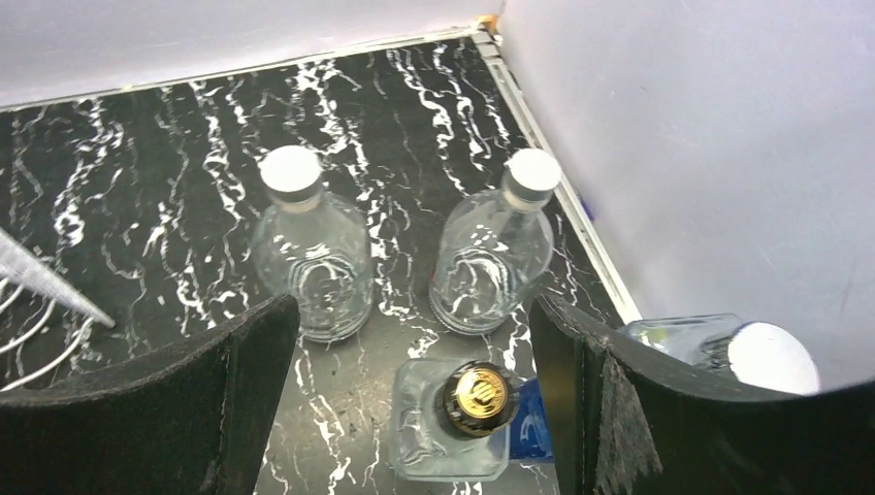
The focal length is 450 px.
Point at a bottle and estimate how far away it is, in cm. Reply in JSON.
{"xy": [311, 242], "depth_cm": 31.3}
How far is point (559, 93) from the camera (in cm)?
58.2
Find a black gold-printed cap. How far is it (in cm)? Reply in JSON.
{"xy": [478, 396], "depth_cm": 17.2}
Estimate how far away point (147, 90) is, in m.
0.554
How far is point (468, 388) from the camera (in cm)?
17.3
